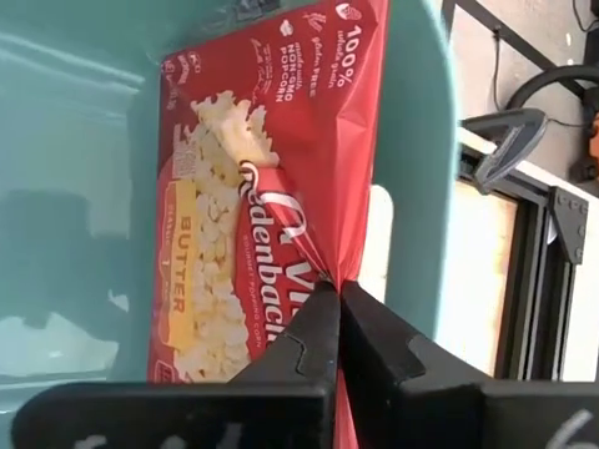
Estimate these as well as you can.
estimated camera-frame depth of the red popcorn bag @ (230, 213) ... 13 cm.
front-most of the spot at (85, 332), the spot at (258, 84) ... The spot at (258, 84).
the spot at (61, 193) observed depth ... 18 cm.
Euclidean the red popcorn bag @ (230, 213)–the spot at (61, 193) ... 10 cm.
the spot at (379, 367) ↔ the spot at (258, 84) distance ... 9 cm.
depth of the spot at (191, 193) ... 14 cm.
